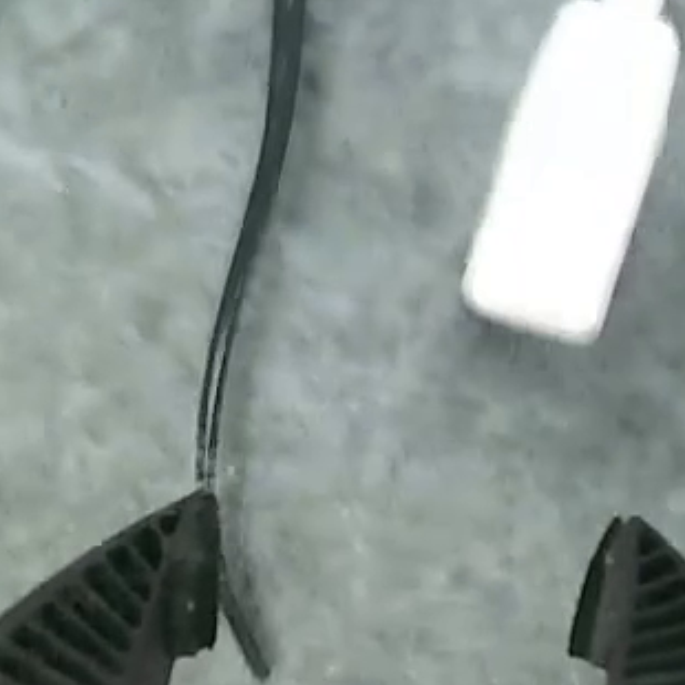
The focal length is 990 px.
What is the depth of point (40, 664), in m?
0.098
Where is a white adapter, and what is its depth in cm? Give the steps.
Position in the image: (584, 135)
Endpoints: (507, 126), (650, 172)
Span in pixels = sqrt((650 - 507)^2 + (172 - 126)^2) = 150 px
Physical span: about 2.4 cm
Depth = focal length * physical span / span in pixels = 990 * 2.4 / 150 = 15.8 cm
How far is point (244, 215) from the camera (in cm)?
18.5
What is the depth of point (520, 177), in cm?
15.9
